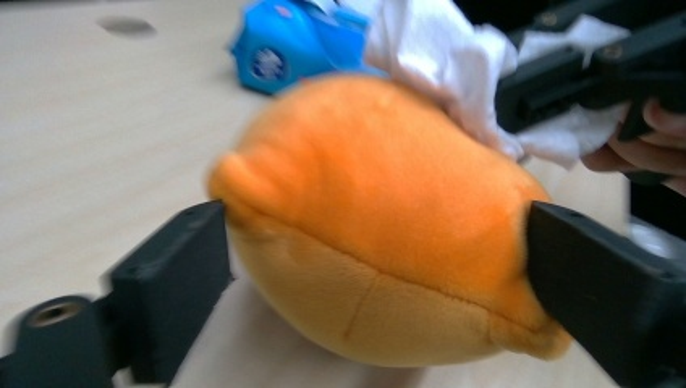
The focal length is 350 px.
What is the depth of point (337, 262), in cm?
8.8
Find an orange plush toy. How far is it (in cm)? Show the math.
Pixel: (381, 235)
Endpoints: (244, 133), (561, 355)
Span in pixels = √((561 - 244)² + (355 - 133)²) = 387 px
True span ≈ 10.3 cm
Distance = focal length × true span / span in pixels = 350 × 10.3 / 387 = 9.3 cm
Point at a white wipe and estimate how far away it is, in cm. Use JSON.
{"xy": [444, 55], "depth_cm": 10.5}
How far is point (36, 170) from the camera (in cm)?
21.0
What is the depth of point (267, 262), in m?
0.093
